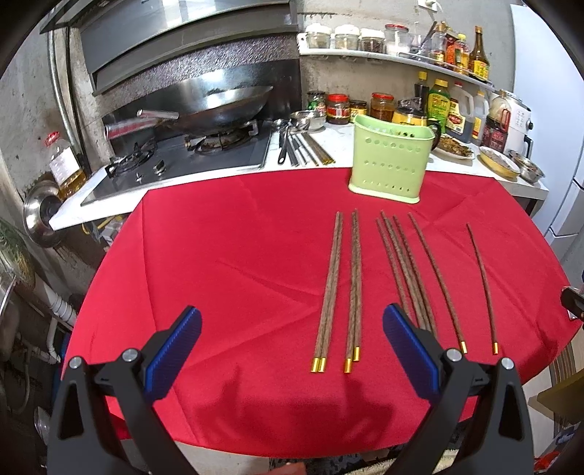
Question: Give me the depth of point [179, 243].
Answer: 34.5 centimetres

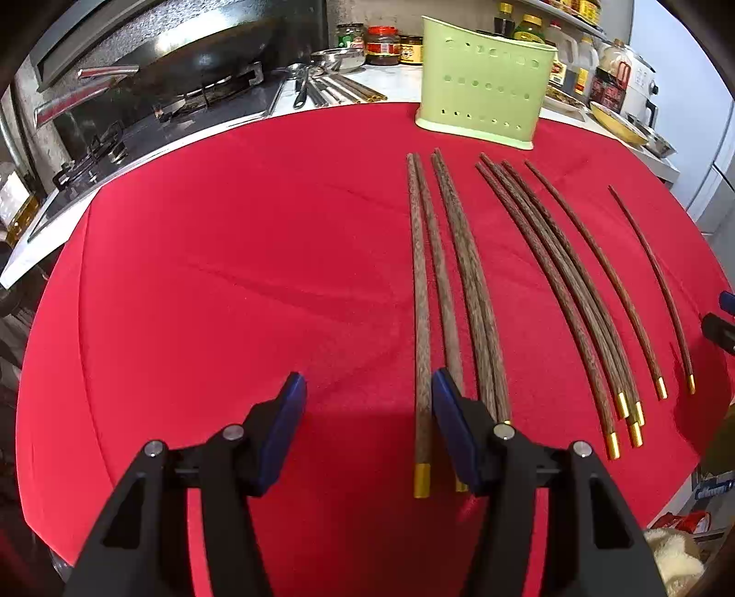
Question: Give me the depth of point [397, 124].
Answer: 26.5 centimetres

